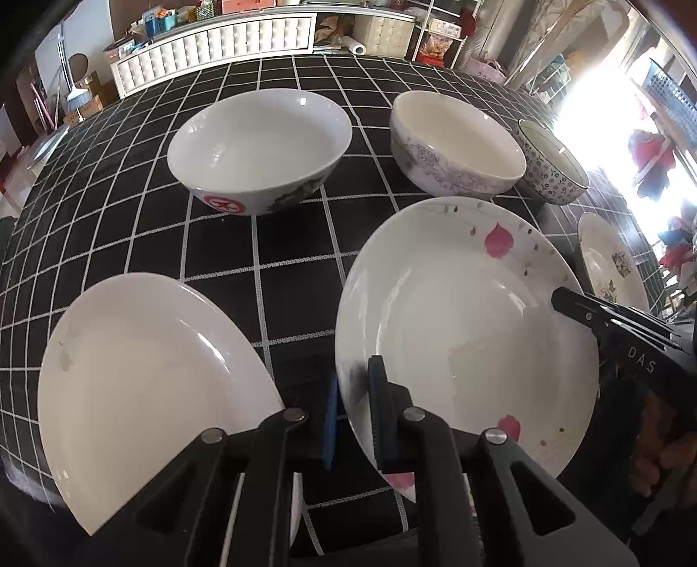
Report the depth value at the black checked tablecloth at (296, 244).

Estimated at 19.0 cm.

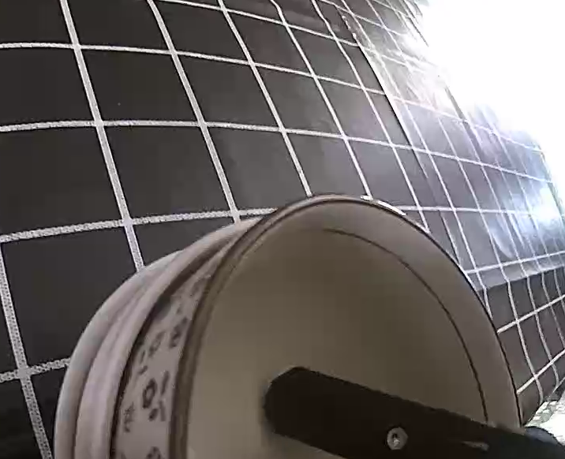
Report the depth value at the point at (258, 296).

Estimated at 13.4 cm.

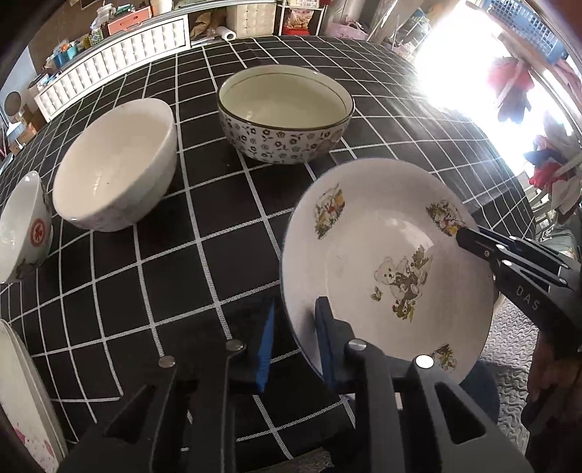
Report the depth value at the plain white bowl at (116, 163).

Estimated at 14.4 cm.

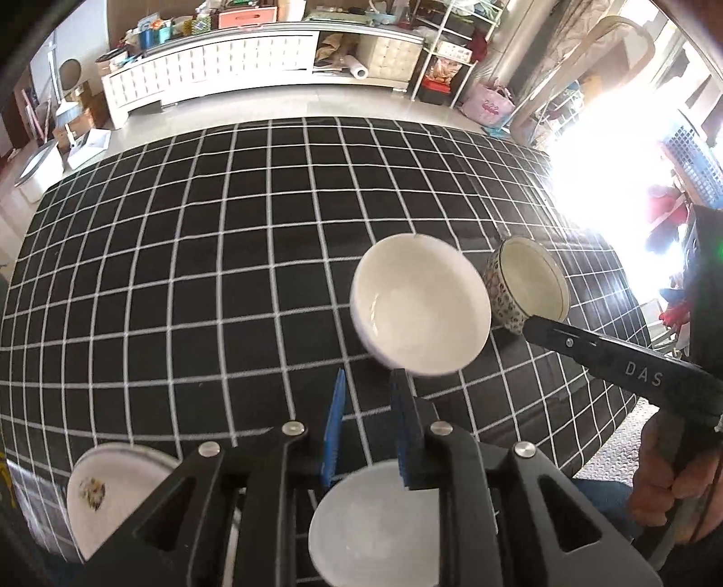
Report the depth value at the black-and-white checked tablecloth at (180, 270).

Estimated at 22.9 cm.

